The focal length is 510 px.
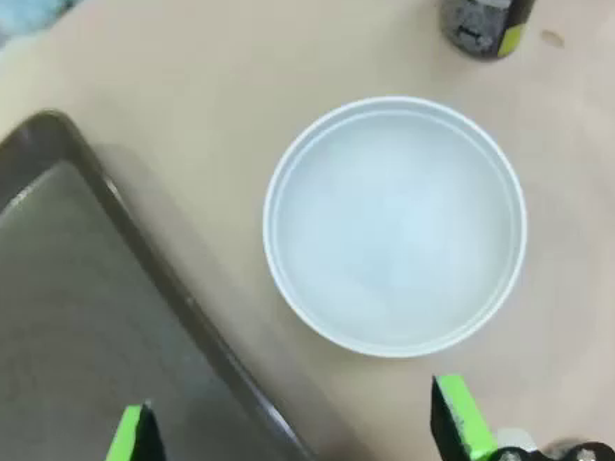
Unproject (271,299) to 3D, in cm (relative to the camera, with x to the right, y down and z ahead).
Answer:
(-1.8, 3.5, 25.5)

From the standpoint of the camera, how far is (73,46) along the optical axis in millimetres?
283

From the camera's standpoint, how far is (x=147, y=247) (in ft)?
0.76

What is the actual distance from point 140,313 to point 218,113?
0.12 meters

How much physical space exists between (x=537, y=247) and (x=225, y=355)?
0.582 feet

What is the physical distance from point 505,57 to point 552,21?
5.5cm

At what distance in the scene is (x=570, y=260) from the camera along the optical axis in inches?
10.40

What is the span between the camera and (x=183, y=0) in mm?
290

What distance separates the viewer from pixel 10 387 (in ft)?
0.79

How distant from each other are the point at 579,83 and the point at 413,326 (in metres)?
0.20

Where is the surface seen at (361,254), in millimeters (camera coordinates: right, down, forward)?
(27, 12, 251)

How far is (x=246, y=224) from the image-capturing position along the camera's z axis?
0.863 ft

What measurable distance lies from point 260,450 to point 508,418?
0.13 m

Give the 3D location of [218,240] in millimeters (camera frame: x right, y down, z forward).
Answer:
(-46, 6, 261)

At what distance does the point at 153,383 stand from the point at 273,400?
0.06 m

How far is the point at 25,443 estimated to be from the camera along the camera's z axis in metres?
0.24

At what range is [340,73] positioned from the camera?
28.3 centimetres

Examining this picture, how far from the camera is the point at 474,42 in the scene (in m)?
0.27
